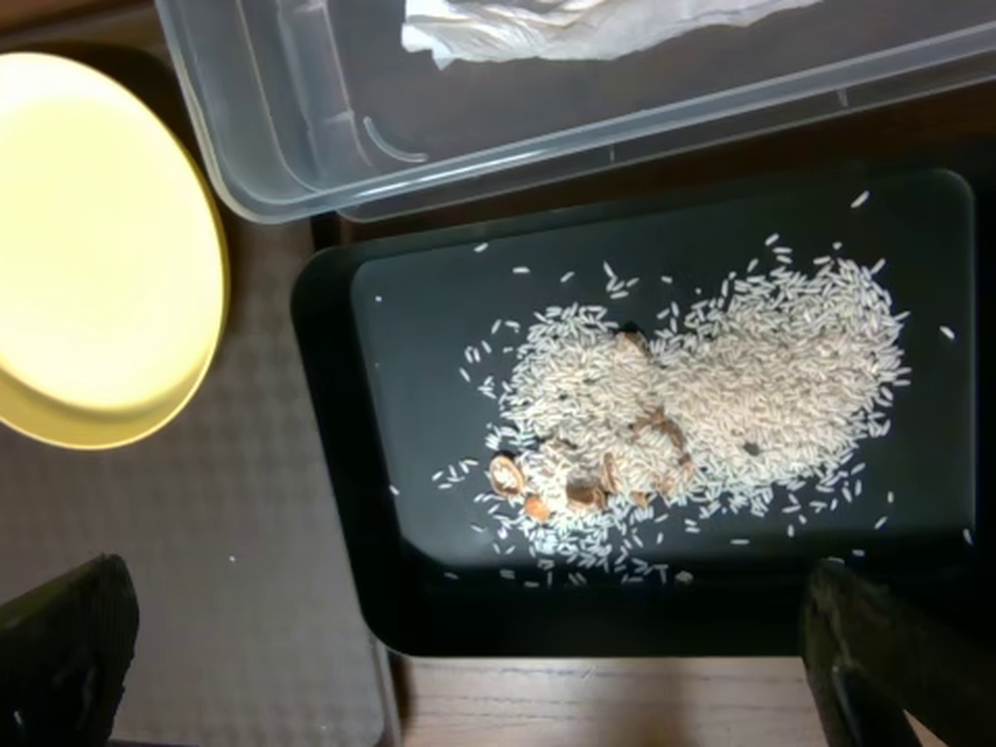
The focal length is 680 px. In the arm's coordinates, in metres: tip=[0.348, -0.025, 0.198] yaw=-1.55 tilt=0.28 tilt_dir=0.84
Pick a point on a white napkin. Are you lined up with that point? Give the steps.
White napkin: pixel (476, 40)
Where the gripper would land: (561, 343)
Offset right in the picture ≈ -0.034 m
Offset up in the picture ≈ 0.117 m
Picture right, in the arm's axes = (cos(yaw), sin(yaw)) = (cos(-1.55), sin(-1.55)) = (0.021, -1.000)
Picture up, in the arm's axes = (-sin(yaw), cos(yaw)) = (1.000, 0.021)
Move = offset right * picture right + offset up * picture up = -0.034 * (0.021, -1.000) + 0.117 * (1.000, 0.021) = (0.116, 0.036) m
Target = tip + move = (0.348, -0.025) + (0.116, 0.036) = (0.464, 0.011) m
Length of the move = sqrt(0.116^2 + 0.036^2) = 0.121 m
Lined up (within 0.02 m)? 0.121 >= 0.02, so no
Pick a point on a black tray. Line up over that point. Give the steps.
Black tray: pixel (970, 214)
Where the gripper would land: (561, 343)
Offset right in the picture ≈ 0.147 m
Offset up in the picture ≈ 0.056 m
Picture right, in the arm's axes = (cos(yaw), sin(yaw)) = (cos(-1.55), sin(-1.55)) = (0.021, -1.000)
Picture up, in the arm's axes = (-sin(yaw), cos(yaw)) = (1.000, 0.021)
Move = offset right * picture right + offset up * picture up = 0.147 * (0.021, -1.000) + 0.056 * (1.000, 0.021) = (0.059, -0.146) m
Target = tip + move = (0.348, -0.025) + (0.059, -0.146) = (0.407, -0.171) m
Length of the move = sqrt(0.059^2 + (-0.146)^2) = 0.157 m
Lined up before the move (within 0.02 m)? 0.157 >= 0.02, so no
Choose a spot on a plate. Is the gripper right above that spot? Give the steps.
Plate: pixel (57, 227)
Where the gripper would land: (561, 343)
Offset right in the picture ≈ -0.249 m
Offset up in the picture ≈ 0.047 m
Picture right, in the arm's axes = (cos(yaw), sin(yaw)) = (cos(-1.55), sin(-1.55)) = (0.021, -1.000)
Picture up, in the arm's axes = (-sin(yaw), cos(yaw)) = (1.000, 0.021)
Move = offset right * picture right + offset up * picture up = -0.249 * (0.021, -1.000) + 0.047 * (1.000, 0.021) = (0.042, 0.250) m
Target = tip + move = (0.348, -0.025) + (0.042, 0.250) = (0.390, 0.225) m
Length of the move = sqrt(0.042^2 + 0.250^2) = 0.254 m
Lined up (within 0.02 m)? 0.254 >= 0.02, so no
